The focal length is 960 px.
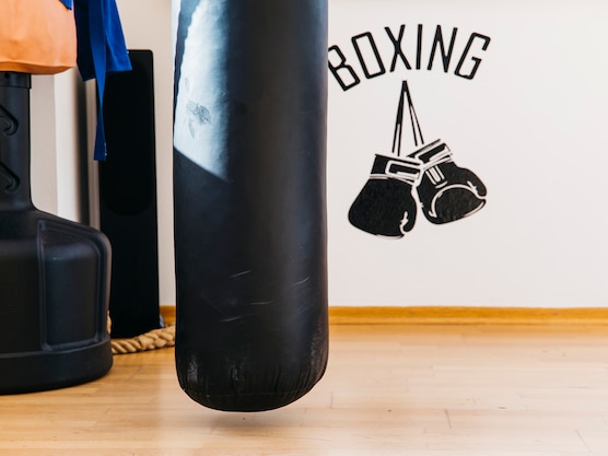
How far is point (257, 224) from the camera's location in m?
1.72

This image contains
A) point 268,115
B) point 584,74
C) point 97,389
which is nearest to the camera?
point 268,115

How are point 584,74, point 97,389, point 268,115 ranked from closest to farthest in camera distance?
1. point 268,115
2. point 97,389
3. point 584,74

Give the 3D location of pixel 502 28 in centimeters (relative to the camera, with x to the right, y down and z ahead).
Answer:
(68, -68, 328)

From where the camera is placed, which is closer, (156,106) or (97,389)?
(97,389)

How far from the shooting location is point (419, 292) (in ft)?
11.0

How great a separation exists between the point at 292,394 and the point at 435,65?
1789 mm

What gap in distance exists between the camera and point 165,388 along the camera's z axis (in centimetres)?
239

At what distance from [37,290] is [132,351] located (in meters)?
0.58

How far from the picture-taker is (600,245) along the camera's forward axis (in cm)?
330

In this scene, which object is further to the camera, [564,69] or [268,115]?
[564,69]

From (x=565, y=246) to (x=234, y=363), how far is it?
1869 millimetres

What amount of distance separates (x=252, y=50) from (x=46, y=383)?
1118 millimetres

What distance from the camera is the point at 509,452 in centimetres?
179

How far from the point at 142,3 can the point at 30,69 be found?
108cm

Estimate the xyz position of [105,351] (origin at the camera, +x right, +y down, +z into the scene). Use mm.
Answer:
(-530, 330, 2571)

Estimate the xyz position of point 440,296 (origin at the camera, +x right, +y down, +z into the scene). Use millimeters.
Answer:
(476, 241, 3348)

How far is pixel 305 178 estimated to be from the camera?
177cm

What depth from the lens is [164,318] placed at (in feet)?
11.1

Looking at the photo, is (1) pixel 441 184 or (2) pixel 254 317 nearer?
(2) pixel 254 317

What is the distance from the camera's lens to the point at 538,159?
3.30m

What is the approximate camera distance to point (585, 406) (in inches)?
84.5

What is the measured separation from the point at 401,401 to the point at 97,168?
4.89ft
